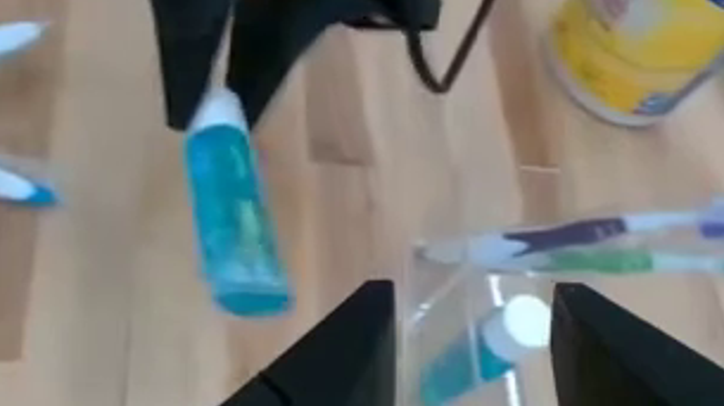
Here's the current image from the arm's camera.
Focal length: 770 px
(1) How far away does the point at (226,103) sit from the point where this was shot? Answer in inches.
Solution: 11.8 in
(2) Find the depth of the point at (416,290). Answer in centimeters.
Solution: 41.2 cm
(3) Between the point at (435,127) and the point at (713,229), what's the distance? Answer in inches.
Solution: 8.0 in
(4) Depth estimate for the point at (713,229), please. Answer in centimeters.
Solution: 30.0 cm
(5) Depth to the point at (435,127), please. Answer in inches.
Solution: 18.5 in
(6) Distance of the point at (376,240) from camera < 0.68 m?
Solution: Yes
